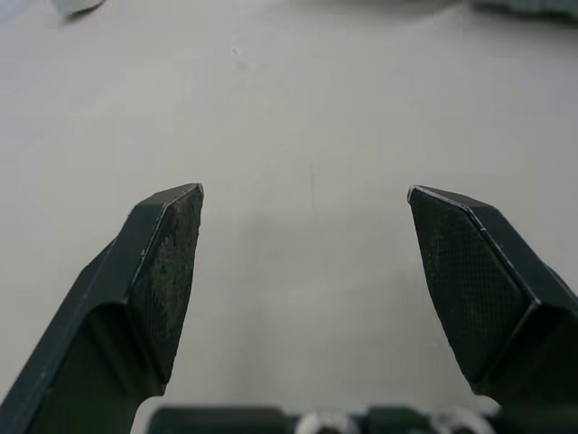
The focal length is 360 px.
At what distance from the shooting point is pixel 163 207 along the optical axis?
0.070 meters

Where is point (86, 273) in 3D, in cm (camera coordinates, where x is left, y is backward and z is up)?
(3.5, -6.1, -1.0)

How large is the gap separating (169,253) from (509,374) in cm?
6.7

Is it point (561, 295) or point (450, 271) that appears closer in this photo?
point (561, 295)

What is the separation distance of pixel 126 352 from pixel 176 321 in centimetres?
1.5

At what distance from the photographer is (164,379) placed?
0.222 feet

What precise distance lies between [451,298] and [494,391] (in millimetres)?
19

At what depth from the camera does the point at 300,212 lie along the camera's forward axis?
15.2 centimetres

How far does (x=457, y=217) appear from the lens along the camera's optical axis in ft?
0.239

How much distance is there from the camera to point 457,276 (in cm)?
7.3

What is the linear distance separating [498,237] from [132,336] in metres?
0.067

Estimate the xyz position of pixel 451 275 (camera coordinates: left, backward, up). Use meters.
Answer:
(-0.035, -0.076, -0.013)

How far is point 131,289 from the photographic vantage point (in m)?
0.055

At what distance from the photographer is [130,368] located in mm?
61

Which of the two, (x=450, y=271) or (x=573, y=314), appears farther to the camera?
(x=450, y=271)

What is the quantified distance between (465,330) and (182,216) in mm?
65

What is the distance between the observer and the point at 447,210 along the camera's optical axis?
0.077m

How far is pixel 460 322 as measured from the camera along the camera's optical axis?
0.238 ft

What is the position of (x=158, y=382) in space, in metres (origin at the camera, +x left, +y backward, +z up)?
(0.025, -0.067, -0.032)

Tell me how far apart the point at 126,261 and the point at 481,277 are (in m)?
0.064
